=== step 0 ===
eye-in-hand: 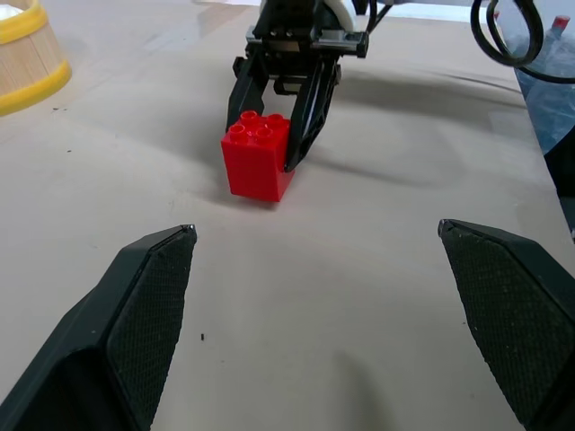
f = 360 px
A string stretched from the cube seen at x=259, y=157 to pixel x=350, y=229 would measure 66 mm.
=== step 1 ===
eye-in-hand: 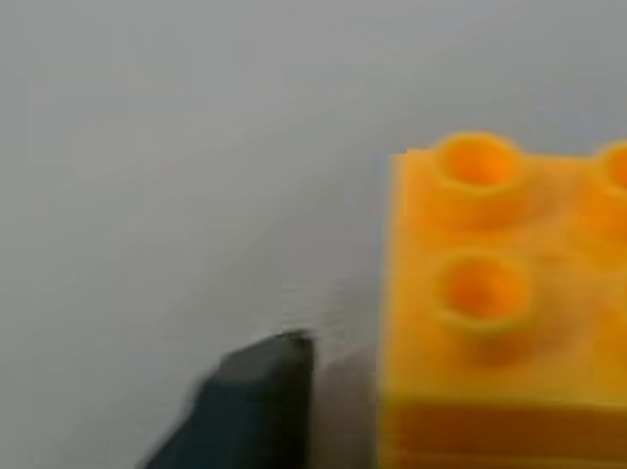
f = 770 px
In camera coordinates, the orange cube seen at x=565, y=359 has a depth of 66 mm.
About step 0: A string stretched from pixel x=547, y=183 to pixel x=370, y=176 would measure 115 mm.
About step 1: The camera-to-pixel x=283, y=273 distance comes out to 120 mm.
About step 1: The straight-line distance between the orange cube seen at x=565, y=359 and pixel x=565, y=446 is 9 mm.
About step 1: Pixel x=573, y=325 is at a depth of 69 mm.
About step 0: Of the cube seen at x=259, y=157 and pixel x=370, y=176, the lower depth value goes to the cube seen at x=259, y=157.
